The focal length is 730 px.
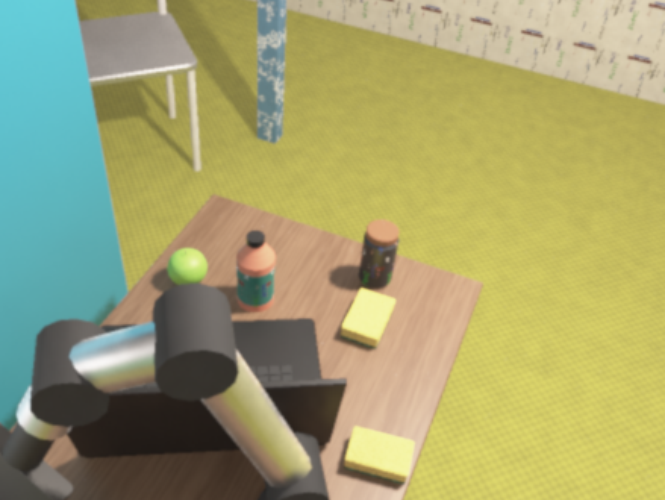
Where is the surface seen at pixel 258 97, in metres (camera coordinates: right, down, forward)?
(-0.296, -0.601, 2.892)

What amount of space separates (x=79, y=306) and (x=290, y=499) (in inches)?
37.73

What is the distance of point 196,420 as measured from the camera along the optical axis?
0.931 m

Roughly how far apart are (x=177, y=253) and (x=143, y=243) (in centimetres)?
134.4

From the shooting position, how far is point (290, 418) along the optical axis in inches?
37.66

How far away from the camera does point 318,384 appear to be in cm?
87.0

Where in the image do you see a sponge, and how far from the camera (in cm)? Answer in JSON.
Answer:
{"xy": [379, 455], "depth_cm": 102.7}

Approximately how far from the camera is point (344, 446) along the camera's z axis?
3.488 feet

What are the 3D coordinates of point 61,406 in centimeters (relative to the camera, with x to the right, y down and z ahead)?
(-26.6, 15.4, 70.0)

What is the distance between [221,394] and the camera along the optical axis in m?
0.693

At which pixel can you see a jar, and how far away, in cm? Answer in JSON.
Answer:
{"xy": [379, 253], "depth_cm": 123.8}

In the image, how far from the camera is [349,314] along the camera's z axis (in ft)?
3.982

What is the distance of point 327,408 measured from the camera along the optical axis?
93.7cm

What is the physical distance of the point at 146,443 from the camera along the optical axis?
0.985 m

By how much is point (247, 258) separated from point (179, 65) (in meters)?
1.545

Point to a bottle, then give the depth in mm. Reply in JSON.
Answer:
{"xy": [255, 273], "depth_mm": 1175}

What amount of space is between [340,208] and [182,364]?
7.003 feet
